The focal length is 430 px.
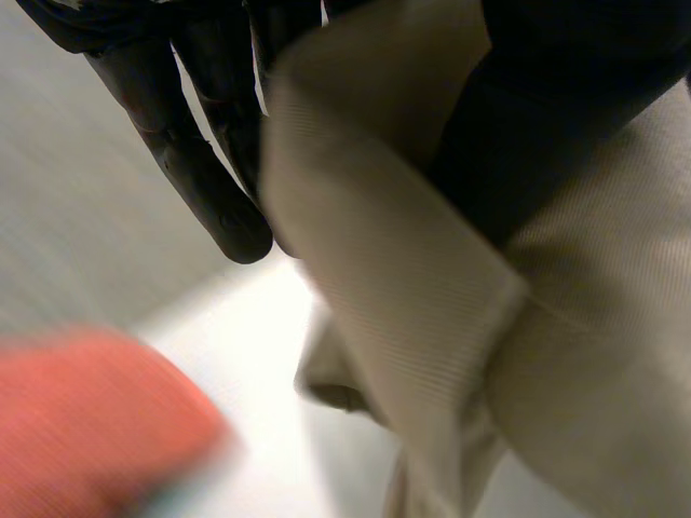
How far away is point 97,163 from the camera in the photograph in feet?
1.720

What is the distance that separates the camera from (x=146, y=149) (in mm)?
535

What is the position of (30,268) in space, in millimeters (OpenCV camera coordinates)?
(-404, 7, 538)

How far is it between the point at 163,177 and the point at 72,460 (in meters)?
0.395

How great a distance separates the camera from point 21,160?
50.2 cm

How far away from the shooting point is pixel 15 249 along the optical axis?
0.527 m

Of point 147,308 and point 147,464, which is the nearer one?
point 147,464

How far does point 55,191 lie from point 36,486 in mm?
415

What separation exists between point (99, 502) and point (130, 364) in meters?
0.085

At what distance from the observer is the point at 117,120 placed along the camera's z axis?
0.516 meters

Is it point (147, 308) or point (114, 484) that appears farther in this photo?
point (147, 308)

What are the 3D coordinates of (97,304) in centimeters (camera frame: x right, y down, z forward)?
(-33.8, 5.8, 57.2)

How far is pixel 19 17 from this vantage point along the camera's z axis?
46.6 centimetres

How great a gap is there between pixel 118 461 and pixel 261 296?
295 mm

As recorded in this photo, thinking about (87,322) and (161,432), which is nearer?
(161,432)

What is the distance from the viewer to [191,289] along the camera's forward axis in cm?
59.9

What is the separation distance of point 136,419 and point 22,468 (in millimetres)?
58

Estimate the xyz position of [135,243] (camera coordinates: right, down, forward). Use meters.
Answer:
(-0.282, -0.026, 0.563)

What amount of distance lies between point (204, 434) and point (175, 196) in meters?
0.369

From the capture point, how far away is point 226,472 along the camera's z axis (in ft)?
1.012

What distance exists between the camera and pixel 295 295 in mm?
504
